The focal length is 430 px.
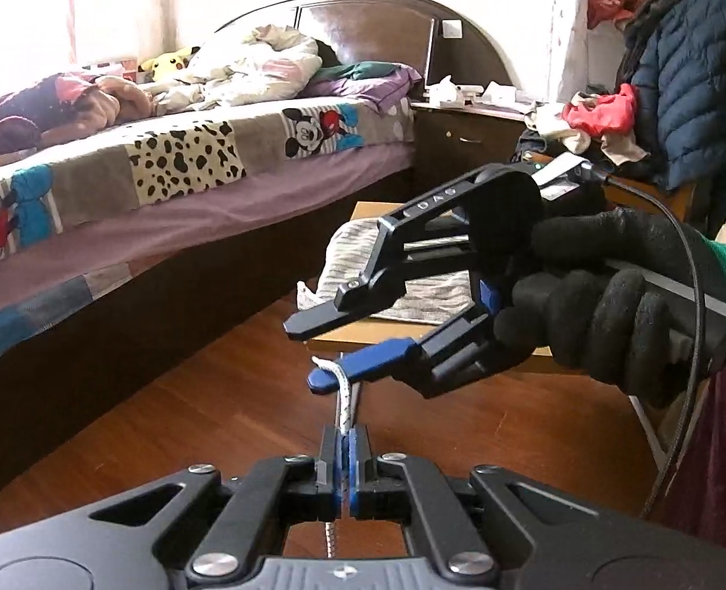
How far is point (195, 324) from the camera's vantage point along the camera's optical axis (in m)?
0.935

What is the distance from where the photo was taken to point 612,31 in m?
0.987

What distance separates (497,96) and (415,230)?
1.553 meters

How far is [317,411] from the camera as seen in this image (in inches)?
31.39

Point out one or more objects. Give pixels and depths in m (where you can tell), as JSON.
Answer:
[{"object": "white speckled shoelace", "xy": [343, 404]}, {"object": "low wooden table", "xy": [383, 328]}, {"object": "bed", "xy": [145, 189], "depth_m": 0.777}, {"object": "jacket", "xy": [708, 90]}]

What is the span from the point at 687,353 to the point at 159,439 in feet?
2.619

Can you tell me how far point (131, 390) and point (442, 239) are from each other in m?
0.830

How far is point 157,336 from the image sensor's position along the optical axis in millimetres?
848

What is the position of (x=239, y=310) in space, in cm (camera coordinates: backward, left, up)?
(-105.6, 30.8, -3.5)

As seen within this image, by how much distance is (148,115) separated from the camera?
49.34 inches

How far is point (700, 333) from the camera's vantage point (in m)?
0.147

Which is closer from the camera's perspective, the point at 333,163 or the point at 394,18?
the point at 333,163

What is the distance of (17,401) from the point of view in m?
0.570

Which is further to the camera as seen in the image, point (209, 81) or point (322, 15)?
point (322, 15)

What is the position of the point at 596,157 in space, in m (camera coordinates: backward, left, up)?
(-0.820, -0.510, 0.308)

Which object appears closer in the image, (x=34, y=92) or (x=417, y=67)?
(x=34, y=92)

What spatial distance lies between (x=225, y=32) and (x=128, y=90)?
0.837 m

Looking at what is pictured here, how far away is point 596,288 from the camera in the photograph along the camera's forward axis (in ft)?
0.589
